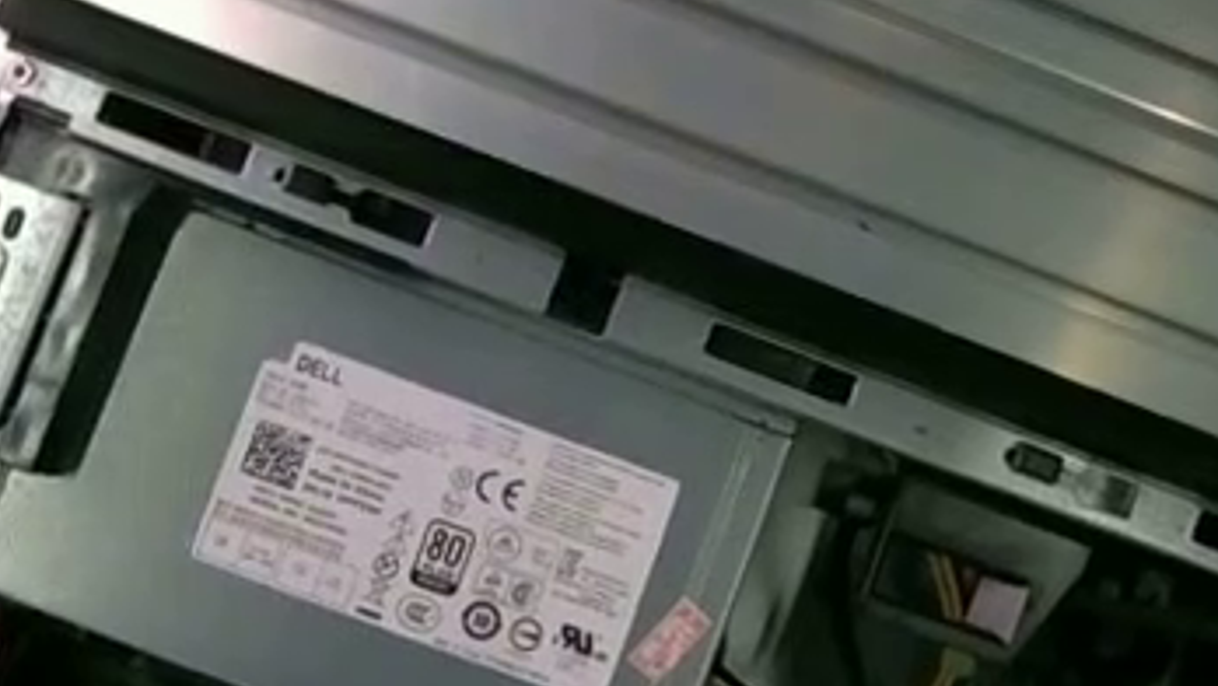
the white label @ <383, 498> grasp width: 1.6 inches
